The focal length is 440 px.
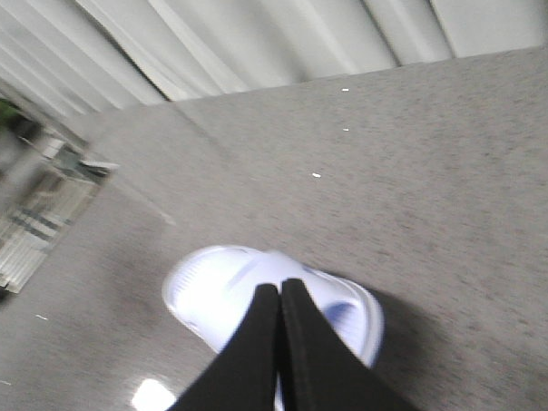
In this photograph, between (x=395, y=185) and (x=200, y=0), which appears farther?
(x=200, y=0)

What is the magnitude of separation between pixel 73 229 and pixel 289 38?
0.54m

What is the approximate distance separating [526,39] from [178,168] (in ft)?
1.73

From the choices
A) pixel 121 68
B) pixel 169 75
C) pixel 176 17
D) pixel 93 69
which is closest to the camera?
pixel 176 17

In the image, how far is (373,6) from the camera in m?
0.49

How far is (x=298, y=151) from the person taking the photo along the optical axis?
0.57 m

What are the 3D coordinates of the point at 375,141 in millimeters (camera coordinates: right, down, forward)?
(112, -70, 487)

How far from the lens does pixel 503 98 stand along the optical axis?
0.41m

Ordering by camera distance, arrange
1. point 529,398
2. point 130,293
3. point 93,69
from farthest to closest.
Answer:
1. point 93,69
2. point 130,293
3. point 529,398

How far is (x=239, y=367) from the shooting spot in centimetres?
7.6

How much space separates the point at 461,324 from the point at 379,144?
0.22 meters

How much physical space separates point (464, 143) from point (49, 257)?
2.447 feet

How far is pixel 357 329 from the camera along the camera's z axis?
0.28 m

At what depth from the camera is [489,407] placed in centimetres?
27.5

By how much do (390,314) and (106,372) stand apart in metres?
0.35

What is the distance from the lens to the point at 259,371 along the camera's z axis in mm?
74

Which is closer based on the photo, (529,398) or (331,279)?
(529,398)

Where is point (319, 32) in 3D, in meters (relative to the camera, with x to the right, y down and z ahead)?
(0.059, -0.223, 0.568)

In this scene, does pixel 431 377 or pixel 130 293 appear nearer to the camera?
pixel 431 377

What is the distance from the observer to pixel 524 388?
270 mm

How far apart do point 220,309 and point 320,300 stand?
0.08 meters

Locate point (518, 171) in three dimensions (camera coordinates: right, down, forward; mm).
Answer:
(198, -27, 359)

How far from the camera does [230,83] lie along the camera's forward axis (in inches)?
30.27
